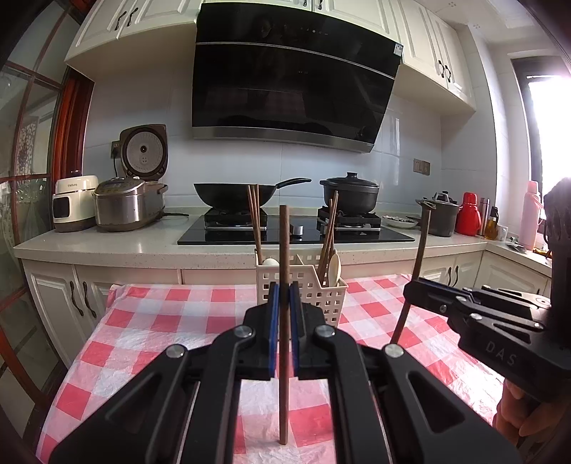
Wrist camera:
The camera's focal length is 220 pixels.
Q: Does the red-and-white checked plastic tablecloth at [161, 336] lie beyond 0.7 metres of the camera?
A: No.
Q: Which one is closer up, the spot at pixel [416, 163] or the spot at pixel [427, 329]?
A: The spot at pixel [427, 329].
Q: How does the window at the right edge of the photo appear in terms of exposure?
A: The window appears very bright and overexposed.
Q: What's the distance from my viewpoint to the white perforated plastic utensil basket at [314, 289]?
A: ~0.332 metres.
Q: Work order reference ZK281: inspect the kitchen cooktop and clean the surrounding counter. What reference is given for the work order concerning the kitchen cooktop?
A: The work order reference is ZK281.
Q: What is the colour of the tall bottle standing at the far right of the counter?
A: Pale pink
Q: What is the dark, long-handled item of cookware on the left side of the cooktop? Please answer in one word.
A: Pan
